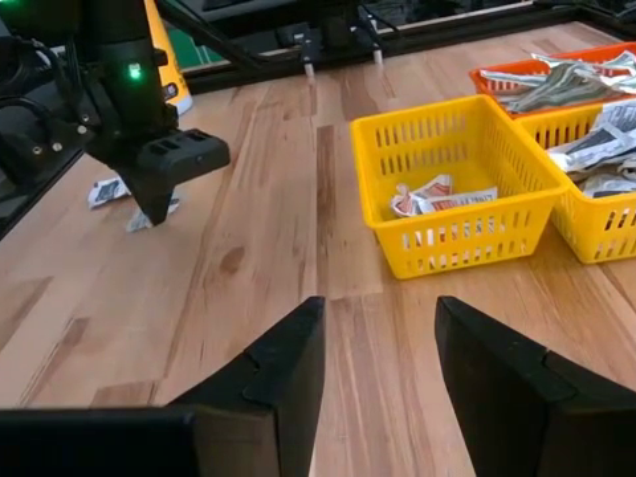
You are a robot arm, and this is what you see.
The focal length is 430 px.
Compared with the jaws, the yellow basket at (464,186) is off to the right.
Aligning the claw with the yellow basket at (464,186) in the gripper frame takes 3.4 in right and 1.1 in down.
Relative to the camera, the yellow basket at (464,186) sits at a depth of 13.8 in.
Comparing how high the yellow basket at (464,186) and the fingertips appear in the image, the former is higher.
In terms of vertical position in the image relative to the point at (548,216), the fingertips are further down.
